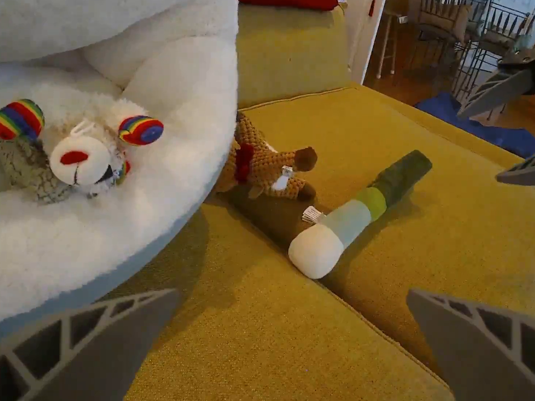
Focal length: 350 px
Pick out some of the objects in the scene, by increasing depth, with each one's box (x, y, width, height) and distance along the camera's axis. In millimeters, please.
- green leek plush toy: [288, 150, 144, 129], 407 mm
- brown plush toy: [214, 111, 103, 90], 467 mm

